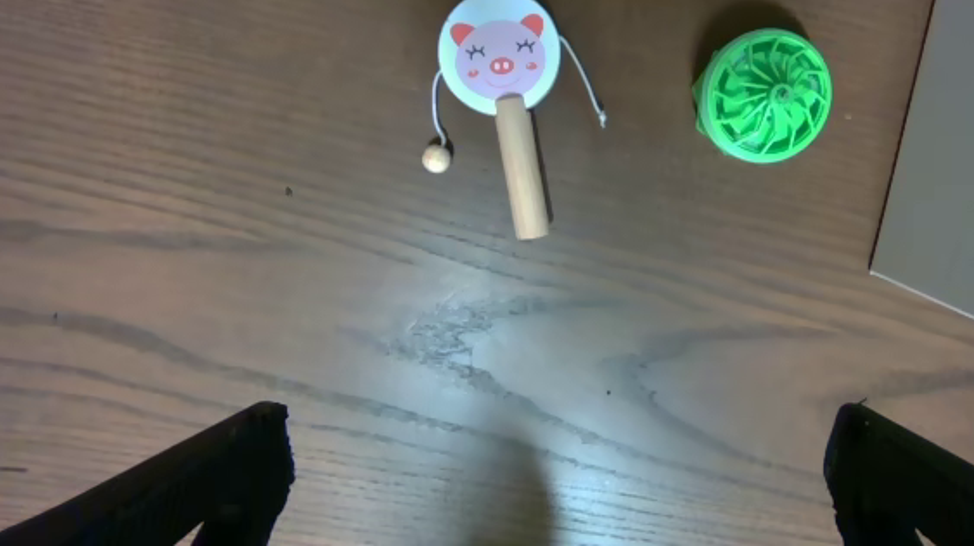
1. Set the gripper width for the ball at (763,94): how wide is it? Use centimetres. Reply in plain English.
The physical width of the ball at (763,94) comes out to 5.2 cm.
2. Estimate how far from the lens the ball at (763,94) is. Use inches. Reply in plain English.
In camera coordinates, the ball at (763,94) has a depth of 8.5 in.
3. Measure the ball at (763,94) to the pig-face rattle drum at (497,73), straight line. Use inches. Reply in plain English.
In the real scene, the ball at (763,94) and the pig-face rattle drum at (497,73) are separated by 4.1 in, point to point.
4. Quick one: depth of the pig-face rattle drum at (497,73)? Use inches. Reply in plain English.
Measured from the camera, the pig-face rattle drum at (497,73) is 9.0 in away.
